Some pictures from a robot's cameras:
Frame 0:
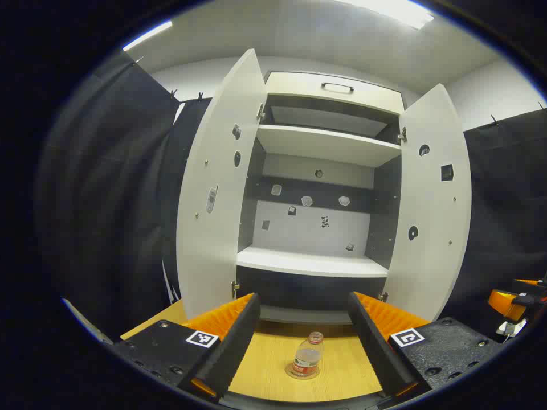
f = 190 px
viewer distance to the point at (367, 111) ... 19.8 inches
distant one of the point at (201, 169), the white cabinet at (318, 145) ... the white cabinet at (318, 145)
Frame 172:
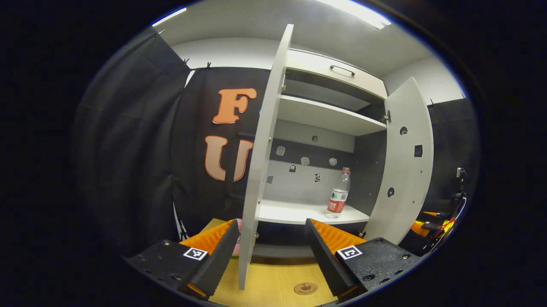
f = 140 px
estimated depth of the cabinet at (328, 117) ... 20.8 inches
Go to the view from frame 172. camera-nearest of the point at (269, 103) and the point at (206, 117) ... the point at (269, 103)
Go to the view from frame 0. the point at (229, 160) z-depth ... 14.9 inches
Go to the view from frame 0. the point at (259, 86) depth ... 16.8 inches
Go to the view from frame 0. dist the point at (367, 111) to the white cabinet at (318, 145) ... 9.4 inches
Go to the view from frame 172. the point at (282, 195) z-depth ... 27.2 inches
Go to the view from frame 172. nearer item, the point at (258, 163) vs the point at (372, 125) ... the point at (258, 163)
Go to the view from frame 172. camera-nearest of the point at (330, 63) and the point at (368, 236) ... the point at (368, 236)
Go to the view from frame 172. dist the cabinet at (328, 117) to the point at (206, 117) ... 31.2 inches
